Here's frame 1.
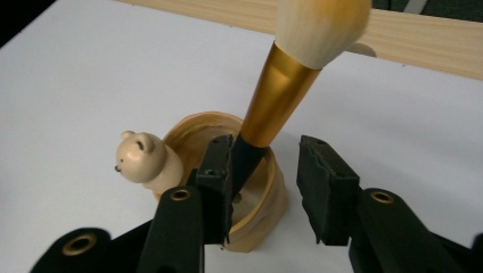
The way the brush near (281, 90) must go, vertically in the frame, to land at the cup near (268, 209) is down.
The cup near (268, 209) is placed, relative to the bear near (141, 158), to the right in this shot.
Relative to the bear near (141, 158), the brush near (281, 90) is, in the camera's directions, 6.5 centimetres to the right, 3.0 centimetres up and 2.2 centimetres back.
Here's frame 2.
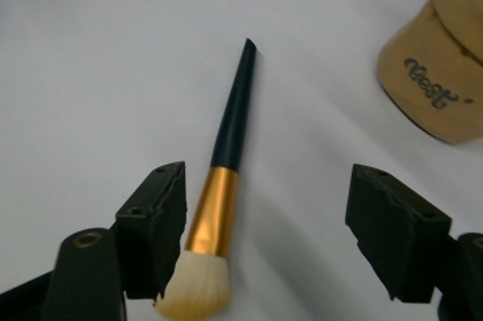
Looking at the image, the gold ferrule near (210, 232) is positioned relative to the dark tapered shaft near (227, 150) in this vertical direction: down.
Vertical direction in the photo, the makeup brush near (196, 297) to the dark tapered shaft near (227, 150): up.
